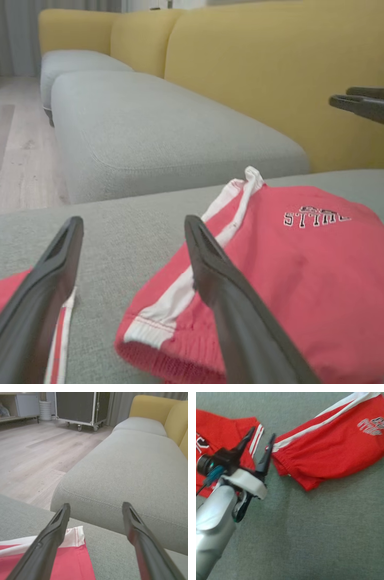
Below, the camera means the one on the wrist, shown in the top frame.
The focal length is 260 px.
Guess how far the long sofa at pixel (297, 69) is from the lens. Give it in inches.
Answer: I'd say 30.9 inches.
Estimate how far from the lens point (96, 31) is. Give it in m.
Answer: The depth is 2.198 metres.
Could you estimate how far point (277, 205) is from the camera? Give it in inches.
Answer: About 12.9 inches.
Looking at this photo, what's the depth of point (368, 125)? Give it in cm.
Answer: The depth is 68.2 centimetres.
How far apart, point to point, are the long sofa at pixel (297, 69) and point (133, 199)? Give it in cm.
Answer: Straight line: 66.4 centimetres.
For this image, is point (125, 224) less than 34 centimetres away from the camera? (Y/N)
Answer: Y.
